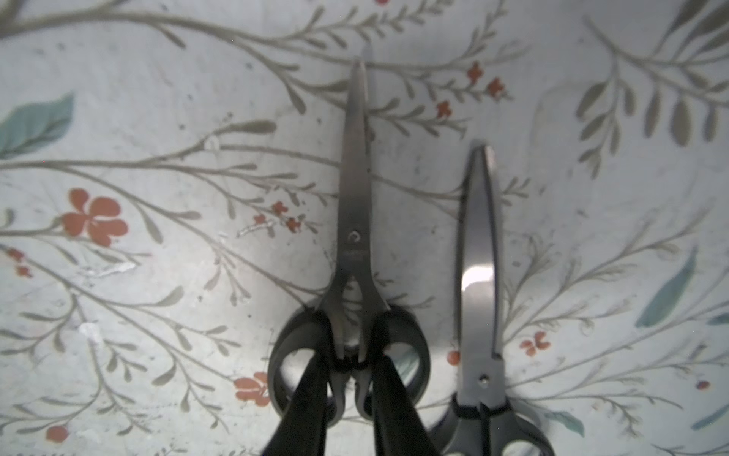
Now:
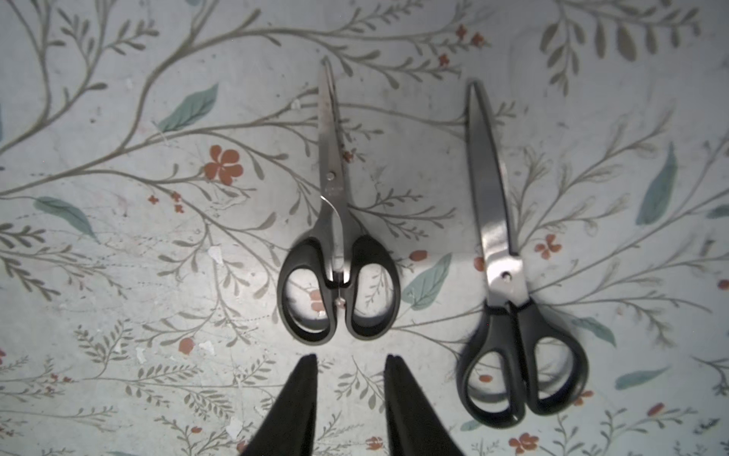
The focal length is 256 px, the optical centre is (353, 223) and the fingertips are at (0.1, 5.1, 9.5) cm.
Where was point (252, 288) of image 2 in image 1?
[151, 374]
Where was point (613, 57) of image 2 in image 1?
[661, 139]
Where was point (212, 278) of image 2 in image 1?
[88, 361]
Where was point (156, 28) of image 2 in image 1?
out of view
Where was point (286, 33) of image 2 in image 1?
[195, 28]
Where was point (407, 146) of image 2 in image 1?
[379, 219]
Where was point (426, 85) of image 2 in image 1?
[414, 141]
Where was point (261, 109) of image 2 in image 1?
[155, 144]
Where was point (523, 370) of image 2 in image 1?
out of view
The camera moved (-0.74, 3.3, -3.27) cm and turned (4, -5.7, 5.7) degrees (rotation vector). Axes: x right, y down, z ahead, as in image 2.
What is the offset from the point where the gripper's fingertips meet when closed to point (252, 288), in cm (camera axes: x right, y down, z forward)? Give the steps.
In image 1: (151, 374)
Lens distortion: small
Corrected for the turn = (151, 374) rotated by (-4, 5.7, -5.7) degrees = (197, 406)
Disparity in y = 406 - 288 = 118 px
Pixels from centre = 406 - 223 = 183 px
Depth = (focal length * move down - pixels from centre * move ahead) / disparity = (256 * 3.3 - 183 * (-3.27)) / 118 = (844.8 - (-598.41)) / 118 = 1443.21 / 118 = 12.2 cm
Right of the camera ~ -4.8 cm
Down from the camera ~ 2.9 cm
From the fingertips = (right, down, depth) - fingertips = (-4.8, 2.9, 12.2) - (0.1, 5.1, 9.5) = (-4.9, -2.2, 2.7) cm
If I closed now, would that point be between the fingertips? no
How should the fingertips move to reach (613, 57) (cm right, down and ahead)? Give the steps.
In image 1: (661, 139)
Lens distortion: small
Corrected for the turn = (661, 139) rotated by (-4, 5.7, -5.7) degrees = (711, 114)
Disparity in x = 711 - 613 = 98 px
Pixels from centre = 711 - 353 = 358 px
Depth = (focal length * move right - pixels from centre * move ahead) / disparity = (256 * (-0.74) - 358 * (-3.27)) / 98 = (-189.44 - (-1170.66)) / 98 = 981.22 / 98 = 10.0 cm
Right of the camera ~ 10.2 cm
Down from the camera ~ -6.0 cm
From the fingertips = (right, down, depth) - fingertips = (10.2, -6.0, 10.0) - (0.1, 5.1, 9.5) = (10.1, -11.1, 0.5) cm
If I closed now, would that point be between the fingertips? no
